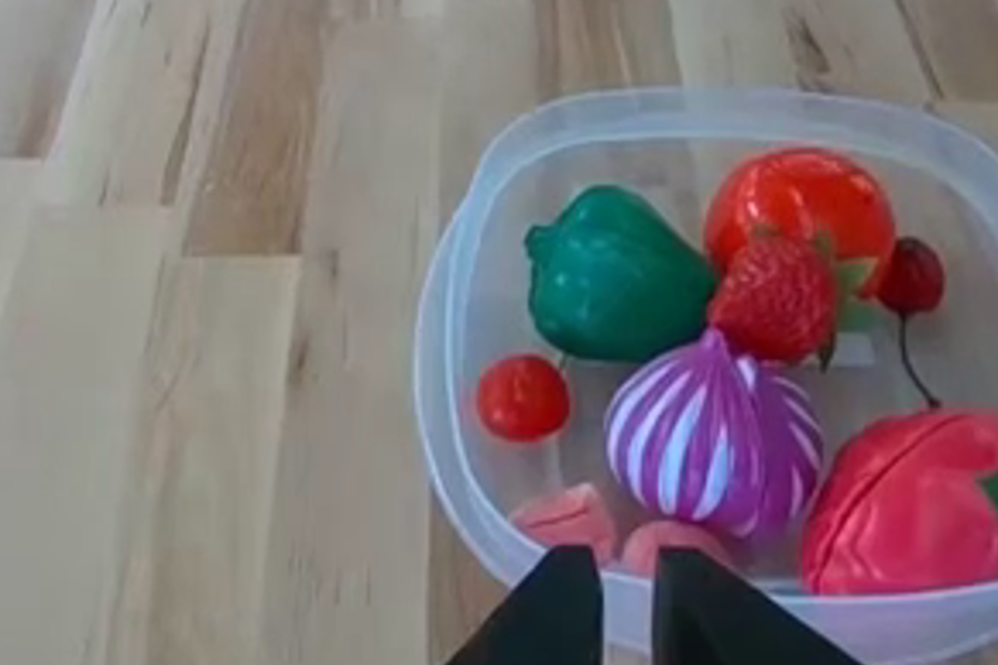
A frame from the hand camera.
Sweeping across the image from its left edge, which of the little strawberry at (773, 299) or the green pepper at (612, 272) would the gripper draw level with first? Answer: the green pepper
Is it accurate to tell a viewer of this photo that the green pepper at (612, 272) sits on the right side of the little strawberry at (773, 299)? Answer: no
